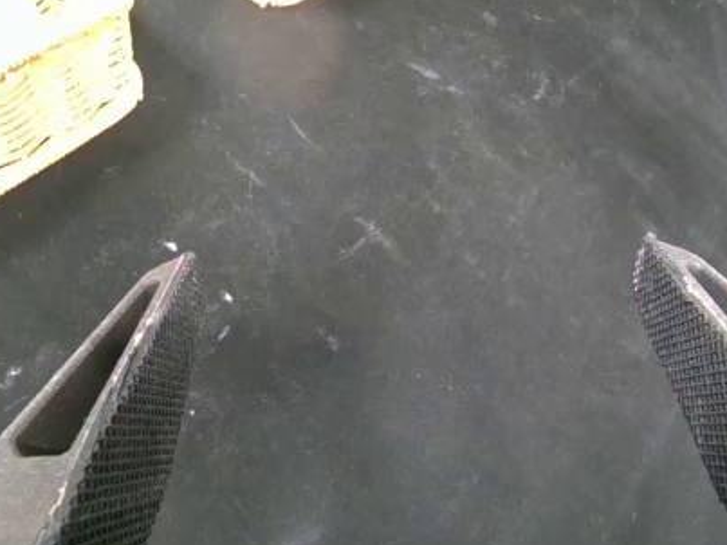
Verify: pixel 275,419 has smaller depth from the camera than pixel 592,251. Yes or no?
Yes
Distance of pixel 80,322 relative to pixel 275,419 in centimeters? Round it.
9 centimetres
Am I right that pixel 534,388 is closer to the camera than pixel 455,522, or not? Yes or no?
No
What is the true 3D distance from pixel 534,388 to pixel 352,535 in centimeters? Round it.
11 centimetres
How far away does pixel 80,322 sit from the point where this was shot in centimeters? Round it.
24 centimetres
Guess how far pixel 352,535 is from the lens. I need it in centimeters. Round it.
22 centimetres
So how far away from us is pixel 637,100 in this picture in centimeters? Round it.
40 centimetres
